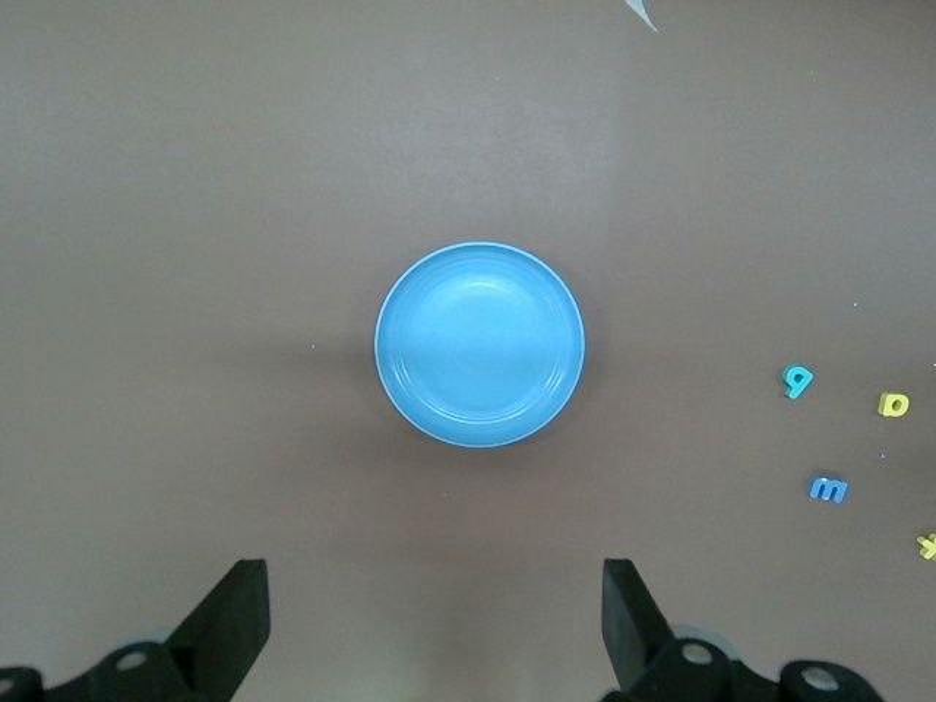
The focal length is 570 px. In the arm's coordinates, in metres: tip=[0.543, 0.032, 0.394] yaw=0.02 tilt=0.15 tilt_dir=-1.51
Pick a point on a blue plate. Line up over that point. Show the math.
Blue plate: at (478, 340)
Going straight down, the gripper lands at: (458, 324)
Offset right in the image ≈ 0.019 m
Offset up in the image ≈ -0.015 m
Image right, in the arm's axes = (cos(yaw), sin(yaw)) = (cos(0.02), sin(0.02)) = (1.000, 0.020)
Image up, in the arm's axes = (-sin(yaw), cos(yaw)) = (-0.020, 1.000)
Move = offset right * image right + offset up * image up = 0.019 * (1.000, 0.020) + (-0.015) * (-0.020, 1.000) = (0.019, -0.015) m
Goal = tip + move = (0.543, 0.032) + (0.019, -0.015) = (0.562, 0.017) m
Distance to move = sqrt(0.019^2 + (-0.015)^2) = 0.024 m
Lined up to begin with (within 0.02 m)? 0.024 >= 0.02, so no
